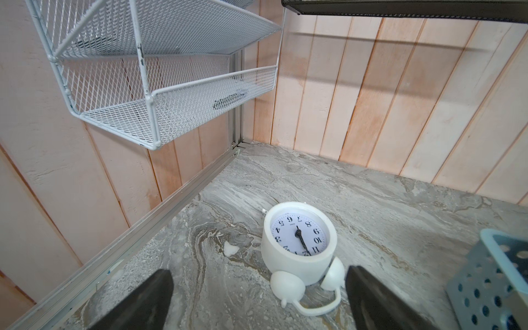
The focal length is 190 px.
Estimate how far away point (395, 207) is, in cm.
32.5
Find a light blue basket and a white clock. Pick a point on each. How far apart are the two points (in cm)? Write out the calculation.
Light blue basket: at (470, 290), depth ≈ 17.6 cm
White clock: at (299, 236), depth ≈ 22.0 cm
Difference across the image ≈ 15.7 cm
Depth difference = 22.0 - 17.6 = 4.4 cm
Total distance = √(difference across the image² + depth difference²) = √(15.7² + 4.4²) = 16.3 cm
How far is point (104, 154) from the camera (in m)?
0.253
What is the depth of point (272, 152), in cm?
46.7
